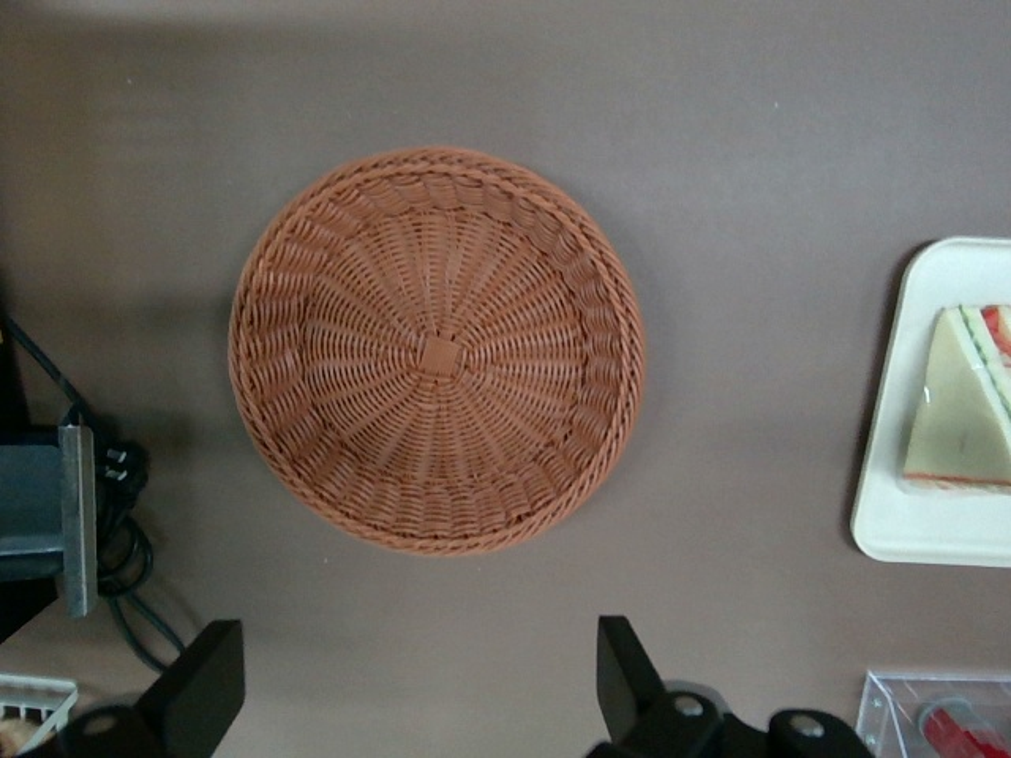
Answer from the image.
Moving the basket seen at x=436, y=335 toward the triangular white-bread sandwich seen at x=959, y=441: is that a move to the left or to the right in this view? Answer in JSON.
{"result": "right"}
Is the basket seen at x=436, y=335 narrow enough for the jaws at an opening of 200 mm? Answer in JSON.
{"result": false}
